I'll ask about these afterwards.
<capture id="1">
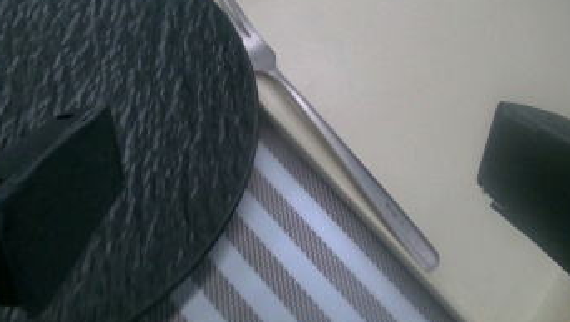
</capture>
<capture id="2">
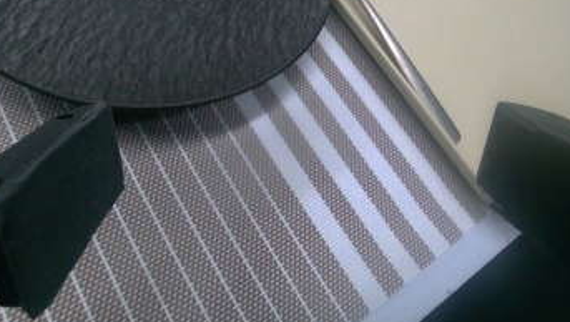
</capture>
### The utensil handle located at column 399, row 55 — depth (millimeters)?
226 mm

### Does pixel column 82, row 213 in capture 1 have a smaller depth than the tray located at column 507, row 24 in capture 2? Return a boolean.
true

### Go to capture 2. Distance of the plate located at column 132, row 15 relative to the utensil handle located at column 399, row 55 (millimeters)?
158 mm

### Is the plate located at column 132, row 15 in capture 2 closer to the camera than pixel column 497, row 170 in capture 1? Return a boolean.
false

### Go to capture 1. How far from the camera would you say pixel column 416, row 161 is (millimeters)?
201 mm

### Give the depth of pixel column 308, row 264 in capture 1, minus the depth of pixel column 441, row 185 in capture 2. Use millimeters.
-32 mm

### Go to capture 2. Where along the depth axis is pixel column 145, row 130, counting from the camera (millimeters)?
175 mm

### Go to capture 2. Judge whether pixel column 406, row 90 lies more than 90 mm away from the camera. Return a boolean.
true

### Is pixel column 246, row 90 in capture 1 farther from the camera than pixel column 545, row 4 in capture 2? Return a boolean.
false

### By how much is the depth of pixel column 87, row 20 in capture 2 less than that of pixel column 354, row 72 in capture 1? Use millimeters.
41 mm

